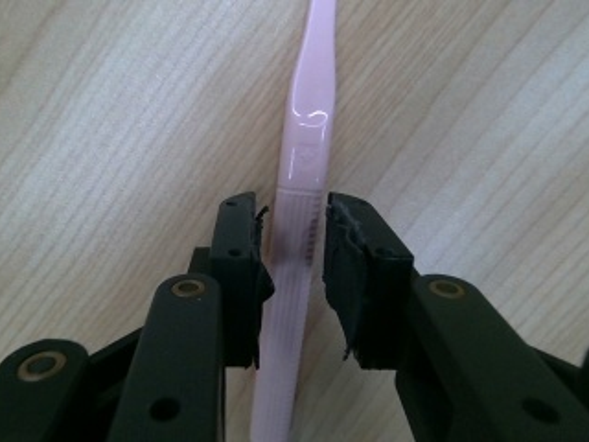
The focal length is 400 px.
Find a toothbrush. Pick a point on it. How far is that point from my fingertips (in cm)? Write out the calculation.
Where the fingertips would meet: pixel (287, 228), depth ≈ 11.2 cm
Toothbrush: pixel (313, 87), depth ≈ 10.2 cm
Ahead = object depth - fingertip depth = 10.2 - 11.2 = -1.0 cm
Right of the fingertips ≈ 0.6 cm
Down from the fingertips ≈ -3.6 cm
Distance = √(ahead² + right² + down²) = √((-1.0)² + 0.6² + (-3.6)²) = 3.8 cm
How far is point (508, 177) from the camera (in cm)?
11.2
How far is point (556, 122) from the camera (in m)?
0.109
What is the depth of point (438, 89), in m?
0.106
